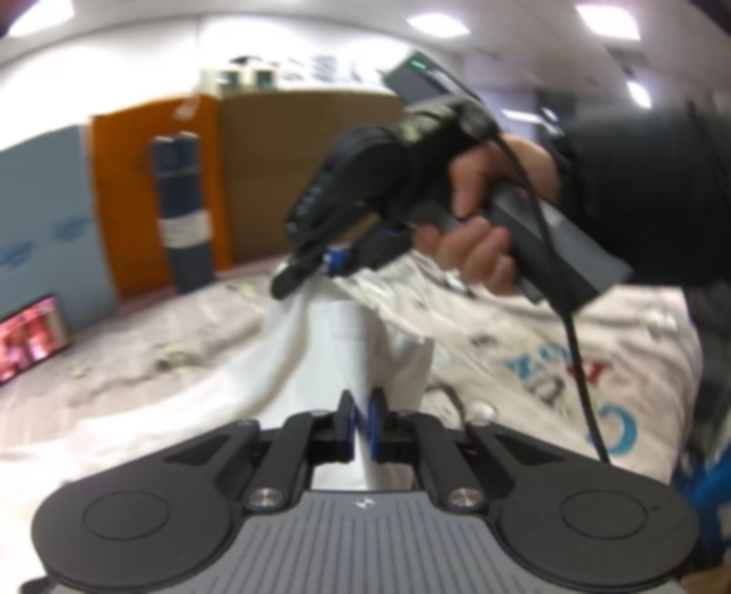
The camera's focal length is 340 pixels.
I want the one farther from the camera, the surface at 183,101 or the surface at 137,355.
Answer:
The surface at 183,101 sits farther back.
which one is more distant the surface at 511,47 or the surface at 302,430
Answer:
The surface at 511,47.
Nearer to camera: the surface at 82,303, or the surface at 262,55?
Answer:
The surface at 82,303 is closest.
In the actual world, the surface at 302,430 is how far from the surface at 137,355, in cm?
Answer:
I'd say 27.4 cm.
